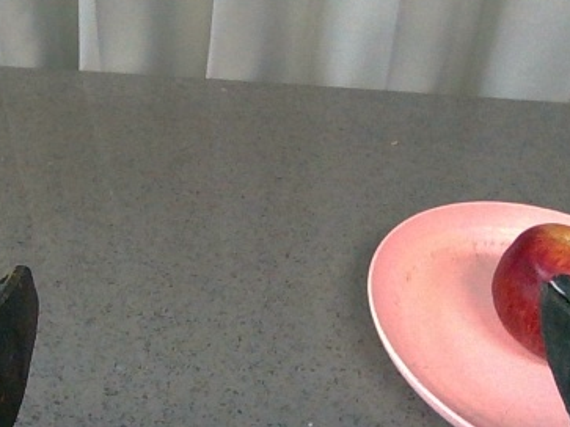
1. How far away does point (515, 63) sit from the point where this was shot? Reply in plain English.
About 0.704m.
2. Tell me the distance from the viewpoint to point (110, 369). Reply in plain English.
I'd estimate 0.378m.
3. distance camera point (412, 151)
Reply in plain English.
Looks like 0.610m.
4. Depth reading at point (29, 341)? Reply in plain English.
0.097m from the camera.
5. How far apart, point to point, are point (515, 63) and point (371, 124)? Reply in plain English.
About 0.190m, straight-line.
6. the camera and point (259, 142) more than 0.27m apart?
yes
